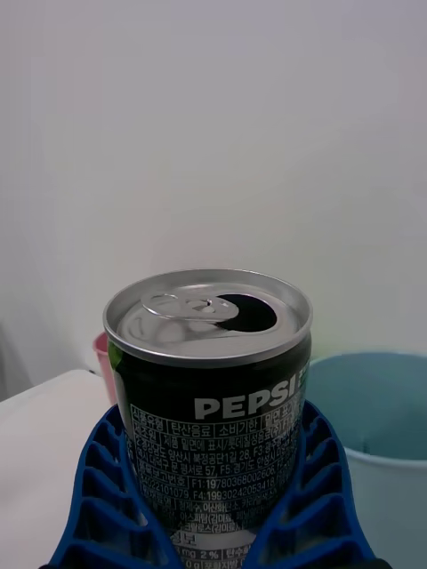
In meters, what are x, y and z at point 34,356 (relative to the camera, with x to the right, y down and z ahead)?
(-0.625, 0.248, 1.237)

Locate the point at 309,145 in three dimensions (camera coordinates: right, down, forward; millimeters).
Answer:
(113, -162, 397)

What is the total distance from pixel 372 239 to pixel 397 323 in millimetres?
96

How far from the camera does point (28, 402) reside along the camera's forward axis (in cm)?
85.4

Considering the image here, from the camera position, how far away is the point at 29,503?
525 mm

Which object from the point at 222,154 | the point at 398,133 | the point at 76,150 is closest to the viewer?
the point at 398,133

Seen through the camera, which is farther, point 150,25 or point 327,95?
point 150,25

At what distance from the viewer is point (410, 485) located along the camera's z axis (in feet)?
0.71

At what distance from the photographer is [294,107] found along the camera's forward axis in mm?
396

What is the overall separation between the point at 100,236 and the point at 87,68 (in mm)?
310

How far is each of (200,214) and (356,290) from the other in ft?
0.83

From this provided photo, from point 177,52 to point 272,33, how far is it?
0.15 m

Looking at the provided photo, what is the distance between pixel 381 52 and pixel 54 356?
111.6cm

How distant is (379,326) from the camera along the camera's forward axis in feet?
1.30

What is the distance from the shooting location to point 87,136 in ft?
2.21

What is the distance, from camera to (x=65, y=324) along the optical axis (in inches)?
39.61

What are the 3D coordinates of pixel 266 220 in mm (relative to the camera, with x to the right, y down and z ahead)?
(74, -89, 461)

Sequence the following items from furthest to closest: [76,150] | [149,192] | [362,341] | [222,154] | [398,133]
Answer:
1. [76,150]
2. [149,192]
3. [222,154]
4. [362,341]
5. [398,133]

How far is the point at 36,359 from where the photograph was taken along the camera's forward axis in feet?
4.02

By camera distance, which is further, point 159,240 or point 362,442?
point 159,240

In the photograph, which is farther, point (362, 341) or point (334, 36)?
point (362, 341)

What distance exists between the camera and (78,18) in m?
0.59

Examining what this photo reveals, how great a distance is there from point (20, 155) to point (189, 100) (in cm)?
59.4
